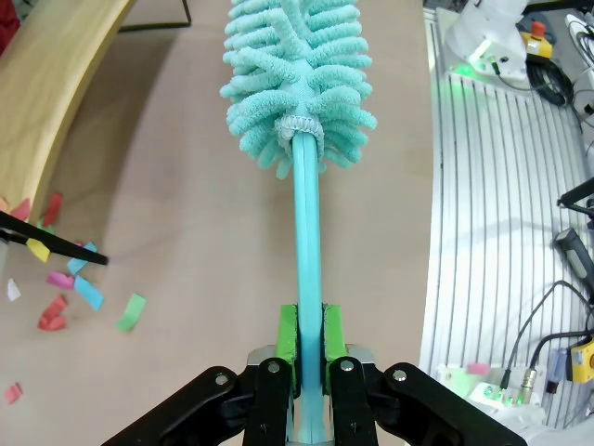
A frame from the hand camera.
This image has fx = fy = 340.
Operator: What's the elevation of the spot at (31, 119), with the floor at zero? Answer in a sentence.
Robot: The spot at (31, 119) is 16.1 cm above the floor.
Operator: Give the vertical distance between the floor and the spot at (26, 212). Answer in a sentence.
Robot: Relative to the floor, the height of the spot at (26, 212) is 16.1 cm.
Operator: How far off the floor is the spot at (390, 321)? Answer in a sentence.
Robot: Relative to the floor, the height of the spot at (390, 321) is 0.0 cm.
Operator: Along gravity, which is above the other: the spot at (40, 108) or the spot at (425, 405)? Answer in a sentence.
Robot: The one that's higher is the spot at (425, 405).
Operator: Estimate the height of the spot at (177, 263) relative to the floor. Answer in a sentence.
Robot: Relative to the floor, the height of the spot at (177, 263) is 0.0 cm.
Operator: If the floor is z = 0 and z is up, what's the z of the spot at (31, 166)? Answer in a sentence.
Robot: Relative to the floor, the height of the spot at (31, 166) is 16.1 cm.
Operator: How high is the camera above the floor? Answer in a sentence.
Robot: The lens's height over the floor is 38.2 cm.
